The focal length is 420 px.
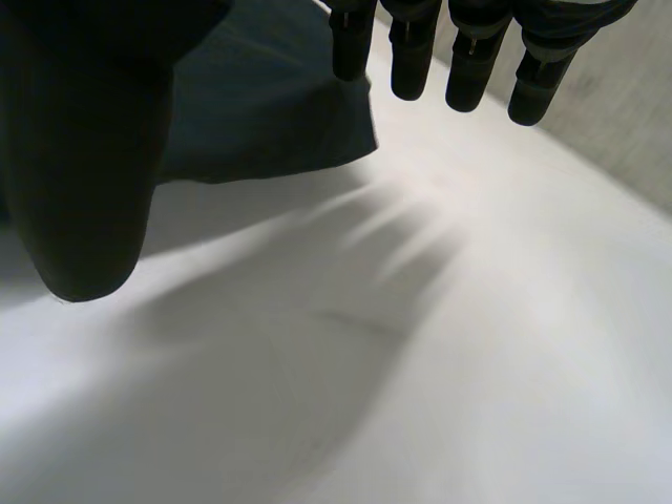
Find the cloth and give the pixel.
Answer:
(273, 116)

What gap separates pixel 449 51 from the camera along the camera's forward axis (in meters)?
0.594

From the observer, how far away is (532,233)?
0.992ft

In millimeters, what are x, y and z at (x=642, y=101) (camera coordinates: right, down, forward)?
(370, -176, 489)

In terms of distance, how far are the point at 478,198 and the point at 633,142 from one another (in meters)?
0.348

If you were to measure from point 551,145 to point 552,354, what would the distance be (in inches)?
15.66

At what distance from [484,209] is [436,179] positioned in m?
0.041

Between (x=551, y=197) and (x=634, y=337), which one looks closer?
(x=634, y=337)

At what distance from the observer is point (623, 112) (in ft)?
1.650

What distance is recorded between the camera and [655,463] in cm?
18.7

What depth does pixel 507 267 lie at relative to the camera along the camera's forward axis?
0.255 m

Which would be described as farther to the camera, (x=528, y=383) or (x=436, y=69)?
(x=436, y=69)

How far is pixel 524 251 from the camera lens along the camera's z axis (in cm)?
27.8

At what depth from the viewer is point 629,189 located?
527 mm

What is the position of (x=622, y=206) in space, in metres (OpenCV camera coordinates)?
(0.325, -0.048, 0.460)

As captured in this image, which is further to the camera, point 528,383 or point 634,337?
point 634,337

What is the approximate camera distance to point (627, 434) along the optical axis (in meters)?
0.193

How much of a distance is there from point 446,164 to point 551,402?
190 millimetres
